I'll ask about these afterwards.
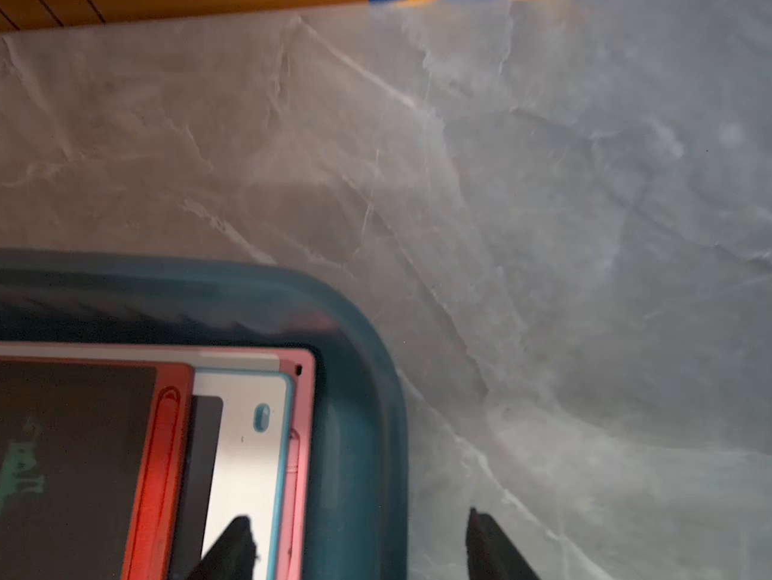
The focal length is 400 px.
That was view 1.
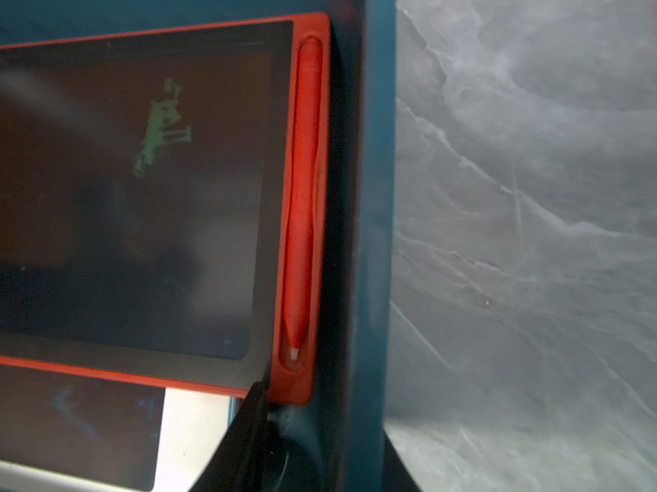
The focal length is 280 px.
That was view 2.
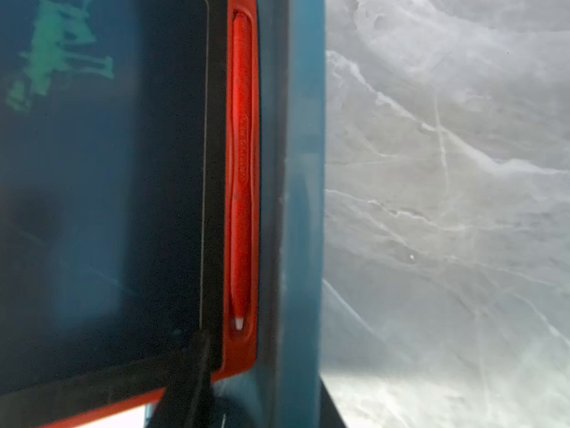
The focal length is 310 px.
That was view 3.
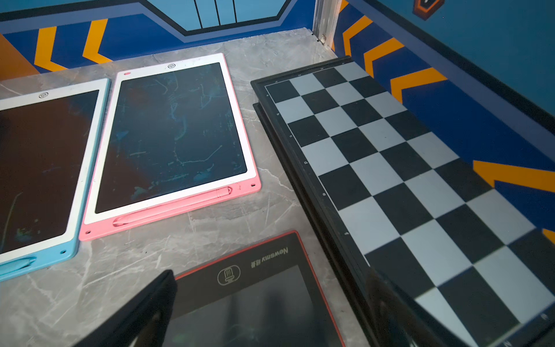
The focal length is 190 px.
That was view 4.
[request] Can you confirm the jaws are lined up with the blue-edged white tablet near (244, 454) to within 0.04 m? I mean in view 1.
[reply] no
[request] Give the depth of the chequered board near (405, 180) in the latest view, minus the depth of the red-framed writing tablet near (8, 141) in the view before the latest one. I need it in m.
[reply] 0.104 m
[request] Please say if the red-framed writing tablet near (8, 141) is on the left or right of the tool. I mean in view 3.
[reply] left
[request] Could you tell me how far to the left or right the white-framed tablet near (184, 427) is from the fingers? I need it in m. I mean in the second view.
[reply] left by 0.045 m
